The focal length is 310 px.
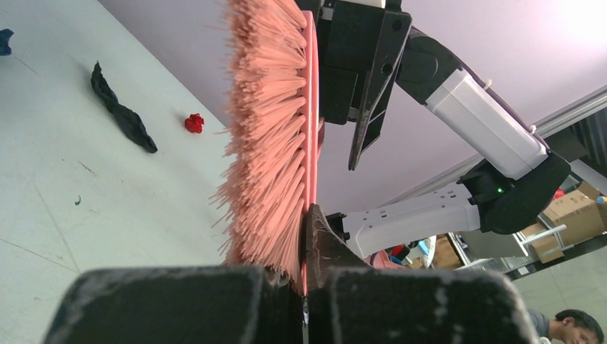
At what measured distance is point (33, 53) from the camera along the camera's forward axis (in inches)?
14.65

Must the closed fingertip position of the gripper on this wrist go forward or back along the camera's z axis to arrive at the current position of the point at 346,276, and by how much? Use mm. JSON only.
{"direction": "back", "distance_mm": 114}

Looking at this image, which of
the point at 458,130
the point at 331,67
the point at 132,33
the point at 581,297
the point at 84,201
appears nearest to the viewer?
the point at 331,67

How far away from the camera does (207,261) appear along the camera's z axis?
1.406 feet

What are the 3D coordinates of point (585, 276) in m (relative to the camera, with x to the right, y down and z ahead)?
(3.116, 1.141, 3.389)

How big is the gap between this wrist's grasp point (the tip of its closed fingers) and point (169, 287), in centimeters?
11.6

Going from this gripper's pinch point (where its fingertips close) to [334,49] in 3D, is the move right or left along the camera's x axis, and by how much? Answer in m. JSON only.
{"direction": "right", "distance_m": 0.025}

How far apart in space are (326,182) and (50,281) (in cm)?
63.1

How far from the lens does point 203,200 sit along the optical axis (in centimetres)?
49.0

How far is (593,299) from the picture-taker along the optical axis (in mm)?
3222

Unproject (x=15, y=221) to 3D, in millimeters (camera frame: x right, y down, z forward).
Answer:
(-255, 42, 269)

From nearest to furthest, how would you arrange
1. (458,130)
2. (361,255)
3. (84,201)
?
(84,201)
(458,130)
(361,255)

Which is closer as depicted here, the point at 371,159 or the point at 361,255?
the point at 361,255

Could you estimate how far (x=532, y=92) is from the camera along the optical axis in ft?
2.31

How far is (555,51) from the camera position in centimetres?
65.4

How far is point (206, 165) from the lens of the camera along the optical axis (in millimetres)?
544

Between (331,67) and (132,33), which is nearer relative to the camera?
(331,67)

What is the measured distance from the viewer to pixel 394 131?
74.8 cm

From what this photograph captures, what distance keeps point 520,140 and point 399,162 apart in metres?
0.42

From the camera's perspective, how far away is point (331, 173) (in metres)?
0.81

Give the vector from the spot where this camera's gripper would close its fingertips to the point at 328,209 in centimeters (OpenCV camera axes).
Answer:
(6.7, 8.5, 72.5)

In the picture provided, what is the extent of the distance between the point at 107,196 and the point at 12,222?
0.304 feet

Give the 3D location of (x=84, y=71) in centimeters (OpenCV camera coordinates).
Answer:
(-30.6, -14.1, 42.2)

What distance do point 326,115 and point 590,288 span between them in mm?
4486

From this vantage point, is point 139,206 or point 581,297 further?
point 581,297

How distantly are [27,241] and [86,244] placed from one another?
0.05m

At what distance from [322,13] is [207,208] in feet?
1.15
